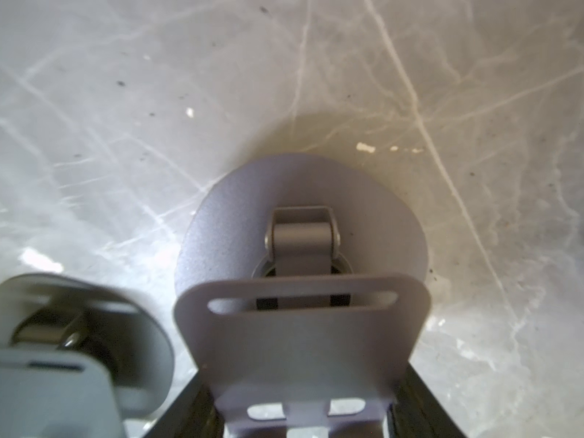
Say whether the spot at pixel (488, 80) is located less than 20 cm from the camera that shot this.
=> yes
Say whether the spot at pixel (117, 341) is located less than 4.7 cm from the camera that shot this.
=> no
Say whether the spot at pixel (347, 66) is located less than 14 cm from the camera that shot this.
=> yes
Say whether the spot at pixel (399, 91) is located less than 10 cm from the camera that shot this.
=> yes
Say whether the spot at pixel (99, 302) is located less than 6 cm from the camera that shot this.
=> no
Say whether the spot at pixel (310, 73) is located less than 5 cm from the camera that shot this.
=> no
